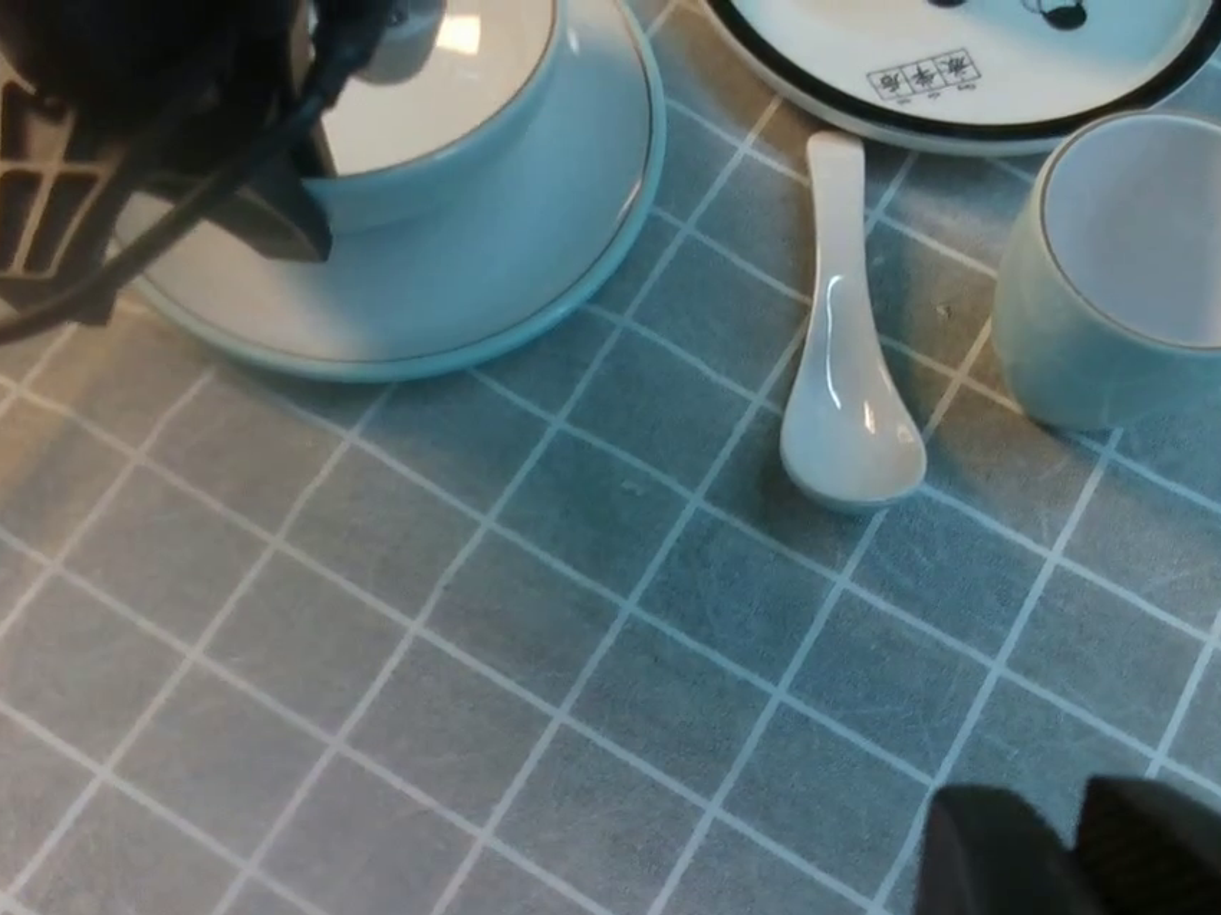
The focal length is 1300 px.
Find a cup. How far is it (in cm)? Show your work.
Pixel: (1159, 270)
Edges: (1101, 120), (1194, 398)
Span in pixels = sqrt((1194 - 1101)^2 + (398 - 120)^2) = 293 px
Actual span ≈ 7.7 cm
Depth = focal length * actual span / span in pixels = 1300 * 7.7 / 293 = 34.2 cm
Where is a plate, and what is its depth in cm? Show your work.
Pixel: (955, 76)
Edges: (763, 78), (1190, 78)
Span in pixels = 1190 - 763 = 427 px
Actual span ≈ 13.5 cm
Depth = focal length * actual span / span in pixels = 1300 * 13.5 / 427 = 41.1 cm
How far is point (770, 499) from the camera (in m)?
0.386
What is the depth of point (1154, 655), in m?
0.371
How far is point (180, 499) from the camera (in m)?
0.379
